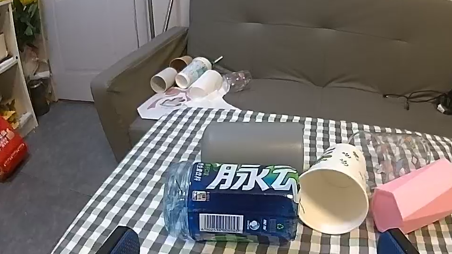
To bring the pink faceted cup at pixel <422, 197> to the blue-labelled plastic bottle, is the motion to the right or to the left in the image? -> Left
What horizontal direction, left or right, takes the white paper cup at pixel <334, 190> to the pink faceted cup at pixel <422, 197> in this picture? -> Right
I'm trying to figure out the layout here. Is the grey cup at pixel <252, 145> on the left or the right of the pink faceted cup at pixel <422, 197> in the photo? -> Left
In image coordinates, must the blue-labelled plastic bottle move up or down to reach the grey cup at pixel <252, 145>? -> Up
Is a finger opening of 3.6 centimetres too small for the blue-labelled plastic bottle? Reply YES or NO. -> YES
Assuming the grey cup at pixel <252, 145> stays put, should the white paper cup at pixel <334, 190> be carried down or up in the picture to reach it? -> Up
